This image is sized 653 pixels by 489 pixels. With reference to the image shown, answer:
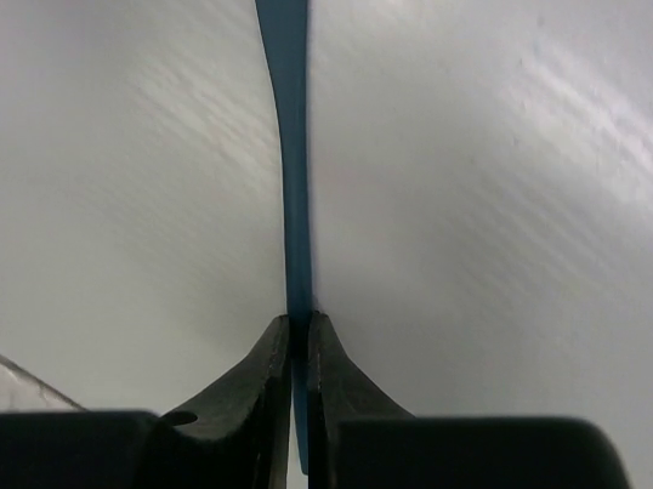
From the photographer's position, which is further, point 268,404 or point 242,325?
point 242,325

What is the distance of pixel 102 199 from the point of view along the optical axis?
14.1cm

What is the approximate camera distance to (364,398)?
0.084 meters

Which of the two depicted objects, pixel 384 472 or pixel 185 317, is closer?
pixel 384 472

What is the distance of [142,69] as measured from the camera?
0.411 feet

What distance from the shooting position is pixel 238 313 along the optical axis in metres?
0.149

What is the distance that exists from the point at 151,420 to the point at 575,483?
0.099 feet

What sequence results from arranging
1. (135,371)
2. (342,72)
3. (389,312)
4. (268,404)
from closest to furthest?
(268,404), (342,72), (389,312), (135,371)

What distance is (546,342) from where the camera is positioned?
139 millimetres

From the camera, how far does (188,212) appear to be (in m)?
0.139

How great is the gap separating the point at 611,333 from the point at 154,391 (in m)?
0.148

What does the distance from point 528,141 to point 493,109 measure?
0.012 metres

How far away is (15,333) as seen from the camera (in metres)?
0.165

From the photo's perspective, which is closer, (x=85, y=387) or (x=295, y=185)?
(x=295, y=185)

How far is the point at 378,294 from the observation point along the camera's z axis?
0.141m

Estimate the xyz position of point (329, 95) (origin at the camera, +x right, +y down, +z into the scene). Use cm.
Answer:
(0.1, -3.7, 12.1)

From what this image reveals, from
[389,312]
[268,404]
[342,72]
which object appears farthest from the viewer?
[389,312]

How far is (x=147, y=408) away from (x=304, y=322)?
0.074m

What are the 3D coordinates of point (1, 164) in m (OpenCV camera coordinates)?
(-0.097, -0.024, 0.141)

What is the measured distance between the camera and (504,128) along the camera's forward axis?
119 millimetres

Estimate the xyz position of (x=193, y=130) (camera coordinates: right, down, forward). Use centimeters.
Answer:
(-3.6, -3.1, 12.9)

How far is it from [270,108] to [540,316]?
0.310 feet

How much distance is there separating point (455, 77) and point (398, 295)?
0.198ft
